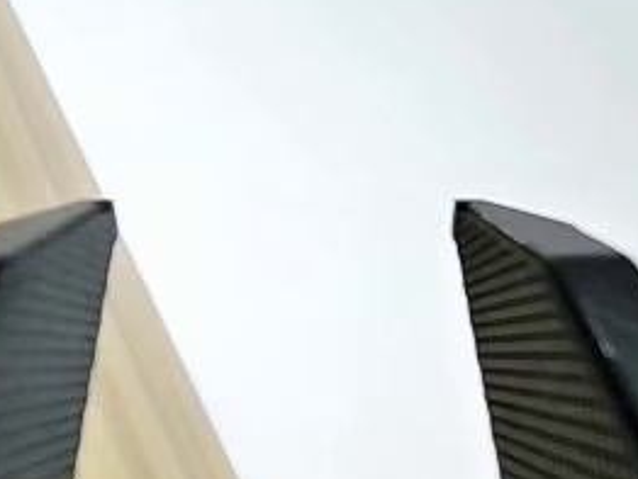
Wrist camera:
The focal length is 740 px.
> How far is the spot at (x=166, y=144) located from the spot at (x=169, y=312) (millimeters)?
152 millimeters
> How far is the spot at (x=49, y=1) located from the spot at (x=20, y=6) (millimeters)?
30 millimeters
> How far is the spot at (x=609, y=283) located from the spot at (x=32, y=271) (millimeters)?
57 millimeters
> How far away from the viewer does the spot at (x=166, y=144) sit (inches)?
25.9 inches
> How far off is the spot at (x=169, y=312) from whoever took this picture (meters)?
0.658 meters
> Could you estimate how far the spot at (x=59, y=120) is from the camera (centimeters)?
69.6 centimeters
